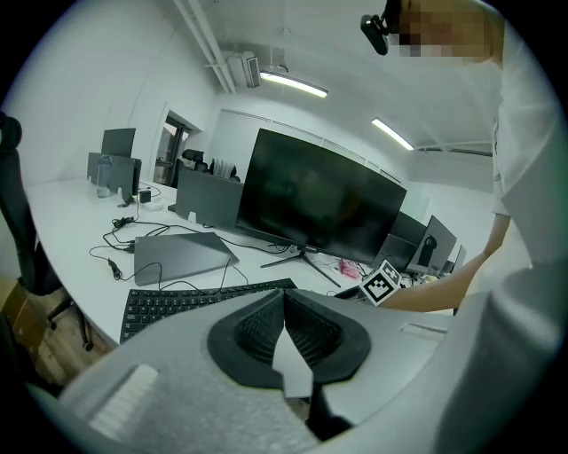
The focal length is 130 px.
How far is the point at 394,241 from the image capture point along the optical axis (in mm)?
724

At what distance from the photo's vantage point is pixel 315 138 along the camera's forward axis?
2.73m

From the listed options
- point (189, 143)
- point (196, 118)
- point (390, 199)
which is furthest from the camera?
point (189, 143)

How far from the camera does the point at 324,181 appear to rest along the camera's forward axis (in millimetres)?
436

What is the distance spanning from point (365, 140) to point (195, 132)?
412.0 cm

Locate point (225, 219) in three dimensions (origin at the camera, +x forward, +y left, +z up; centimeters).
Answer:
(63.5, 28.8, 2.7)

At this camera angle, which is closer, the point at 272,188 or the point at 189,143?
the point at 272,188

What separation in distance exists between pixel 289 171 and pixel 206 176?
1.340 feet

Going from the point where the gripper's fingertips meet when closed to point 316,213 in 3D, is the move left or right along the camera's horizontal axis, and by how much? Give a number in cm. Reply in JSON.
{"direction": "right", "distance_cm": 10.9}

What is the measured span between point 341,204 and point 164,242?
25.80 inches

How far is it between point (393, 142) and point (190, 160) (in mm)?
4798

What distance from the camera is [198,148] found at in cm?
254.5

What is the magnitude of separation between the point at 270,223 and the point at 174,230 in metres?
0.43

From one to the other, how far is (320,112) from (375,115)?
1.54 meters

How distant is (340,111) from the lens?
248.3 centimetres

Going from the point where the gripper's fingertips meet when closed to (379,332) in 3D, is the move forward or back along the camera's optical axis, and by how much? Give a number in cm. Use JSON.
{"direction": "back", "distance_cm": 7.1}

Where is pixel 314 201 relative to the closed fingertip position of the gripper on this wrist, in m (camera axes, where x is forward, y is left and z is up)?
(0.350, -0.100, 0.135)

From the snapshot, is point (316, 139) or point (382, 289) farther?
point (316, 139)

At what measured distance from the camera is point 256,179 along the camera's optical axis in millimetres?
439

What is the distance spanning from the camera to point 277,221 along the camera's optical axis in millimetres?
486

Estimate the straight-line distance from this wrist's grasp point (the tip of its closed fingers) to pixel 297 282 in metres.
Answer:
0.39

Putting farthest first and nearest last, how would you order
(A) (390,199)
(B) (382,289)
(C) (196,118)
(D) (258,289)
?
(C) (196,118) > (A) (390,199) > (D) (258,289) > (B) (382,289)

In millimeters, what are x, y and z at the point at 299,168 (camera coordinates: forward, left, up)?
(424, -52, 190)

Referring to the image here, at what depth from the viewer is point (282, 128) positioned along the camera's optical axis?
260.4 centimetres

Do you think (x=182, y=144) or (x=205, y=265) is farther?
(x=182, y=144)

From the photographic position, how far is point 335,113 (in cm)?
251.4

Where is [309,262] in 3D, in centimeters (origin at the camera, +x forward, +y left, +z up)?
(58.8, -11.5, -17.3)
